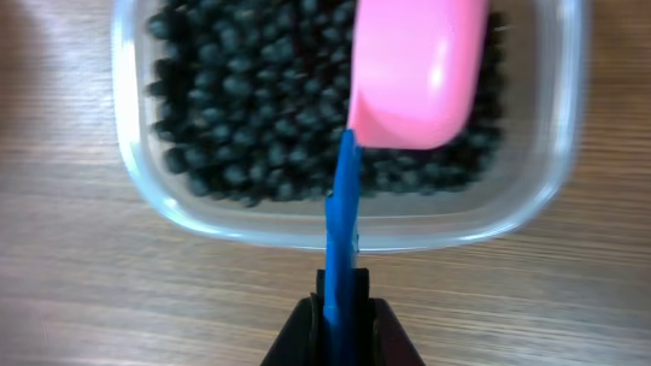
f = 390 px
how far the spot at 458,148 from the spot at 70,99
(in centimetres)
approx. 21.1 cm

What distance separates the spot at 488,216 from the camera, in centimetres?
approx. 13.9 cm

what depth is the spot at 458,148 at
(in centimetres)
approx. 16.8 cm

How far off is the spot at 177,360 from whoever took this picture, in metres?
approx. 0.236 m

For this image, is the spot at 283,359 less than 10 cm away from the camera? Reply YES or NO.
YES

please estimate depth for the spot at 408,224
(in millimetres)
approx. 142 mm

